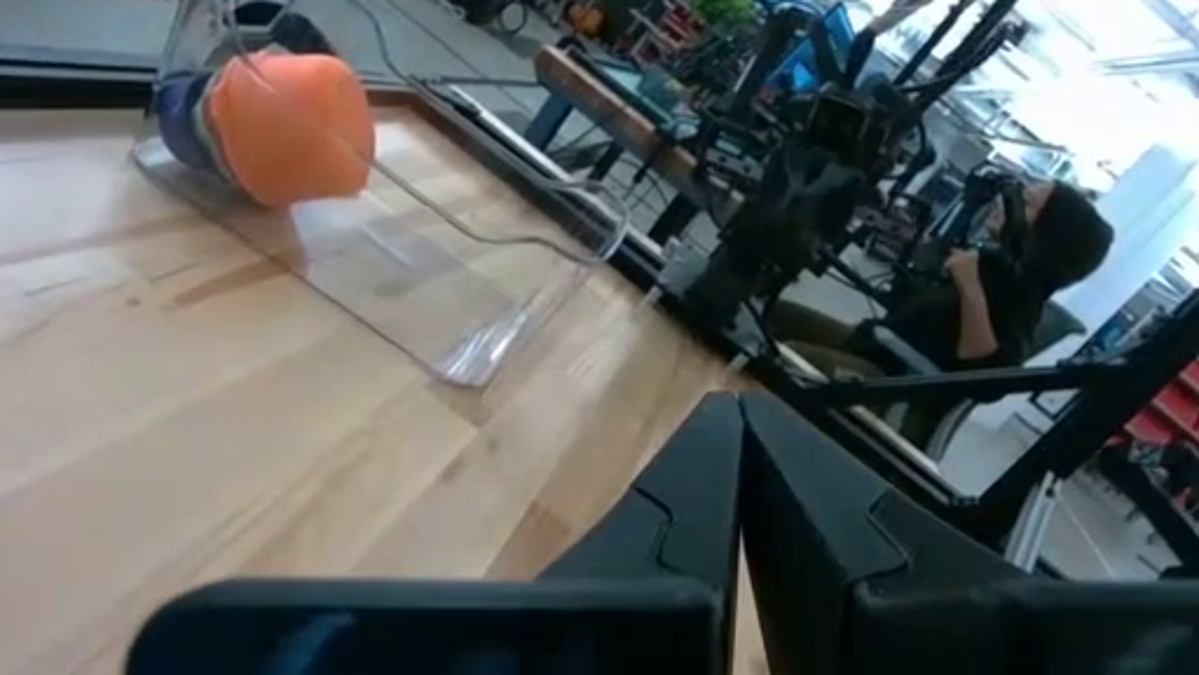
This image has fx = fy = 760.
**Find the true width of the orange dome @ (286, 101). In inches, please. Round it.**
around 3 in

